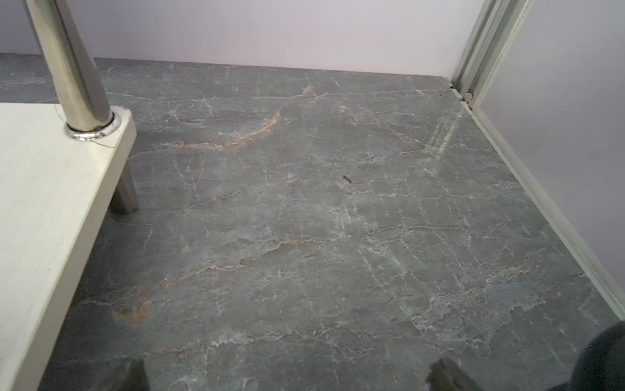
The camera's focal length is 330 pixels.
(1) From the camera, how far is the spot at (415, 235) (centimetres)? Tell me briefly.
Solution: I'd say 25.6 centimetres.
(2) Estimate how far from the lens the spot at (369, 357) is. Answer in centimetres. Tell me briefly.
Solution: It's 19.1 centimetres away.
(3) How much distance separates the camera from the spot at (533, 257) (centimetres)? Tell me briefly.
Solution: Approximately 25.8 centimetres.
